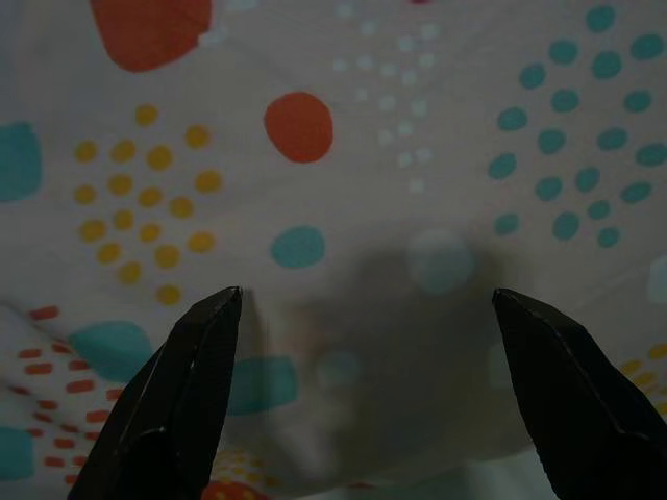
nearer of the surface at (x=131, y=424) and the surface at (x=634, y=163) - The surface at (x=131, y=424).
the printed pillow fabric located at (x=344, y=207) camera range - 11.3 centimetres.
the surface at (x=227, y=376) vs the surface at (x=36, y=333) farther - The surface at (x=36, y=333).
